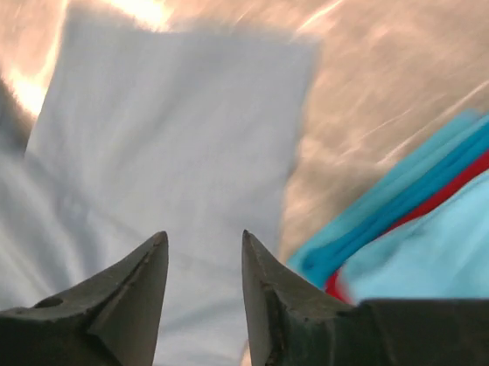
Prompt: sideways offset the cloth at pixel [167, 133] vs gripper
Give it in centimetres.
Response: 3.4 cm to the left

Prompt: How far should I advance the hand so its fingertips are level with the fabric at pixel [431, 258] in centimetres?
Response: 3.0 cm

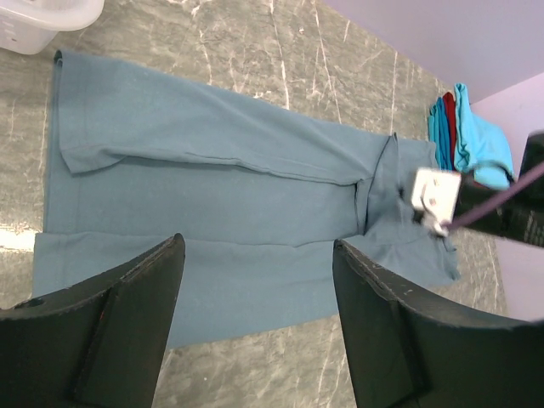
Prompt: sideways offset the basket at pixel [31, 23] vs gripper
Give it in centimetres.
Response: 15.0 cm to the left

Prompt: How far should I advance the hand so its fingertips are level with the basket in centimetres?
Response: 14.3 cm

